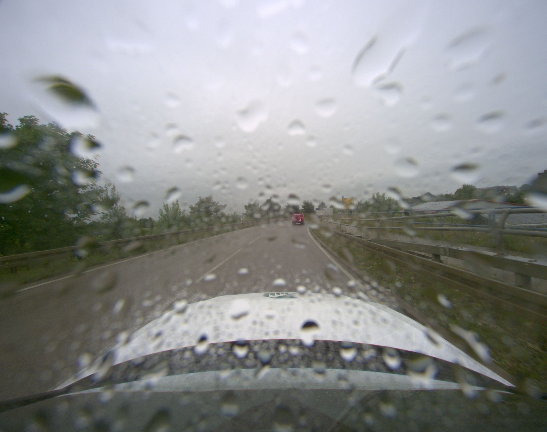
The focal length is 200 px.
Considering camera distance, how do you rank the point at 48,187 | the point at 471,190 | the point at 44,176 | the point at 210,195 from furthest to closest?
1. the point at 471,190
2. the point at 210,195
3. the point at 48,187
4. the point at 44,176

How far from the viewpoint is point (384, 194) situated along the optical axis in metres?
33.9

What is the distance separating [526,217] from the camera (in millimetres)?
21529

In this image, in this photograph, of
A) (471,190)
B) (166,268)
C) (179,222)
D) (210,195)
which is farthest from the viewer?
(471,190)

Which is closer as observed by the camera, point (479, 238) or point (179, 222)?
point (479, 238)

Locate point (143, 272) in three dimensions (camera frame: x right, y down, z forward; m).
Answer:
(-3.76, 1.59, 5.75)

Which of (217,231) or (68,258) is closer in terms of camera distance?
(68,258)

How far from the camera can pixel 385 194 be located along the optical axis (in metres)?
34.5

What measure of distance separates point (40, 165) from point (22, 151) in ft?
3.72

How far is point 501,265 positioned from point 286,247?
25.7ft

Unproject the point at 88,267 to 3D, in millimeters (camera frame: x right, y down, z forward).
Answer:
(-5992, 1650, 6502)

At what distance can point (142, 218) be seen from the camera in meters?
18.9

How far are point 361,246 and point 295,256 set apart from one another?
7.69ft

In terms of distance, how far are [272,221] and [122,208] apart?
30733 millimetres

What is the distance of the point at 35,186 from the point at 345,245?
12.1 metres

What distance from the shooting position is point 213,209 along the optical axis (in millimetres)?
25668

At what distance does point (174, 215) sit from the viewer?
20.6 metres

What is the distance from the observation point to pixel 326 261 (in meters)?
6.79

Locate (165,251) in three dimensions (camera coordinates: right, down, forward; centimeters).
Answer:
(-495, 162, 907)

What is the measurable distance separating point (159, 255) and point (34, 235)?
15.9 ft

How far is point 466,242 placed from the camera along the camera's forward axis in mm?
7114

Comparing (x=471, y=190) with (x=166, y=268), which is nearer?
(x=166, y=268)

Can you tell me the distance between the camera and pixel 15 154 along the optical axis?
22.8ft
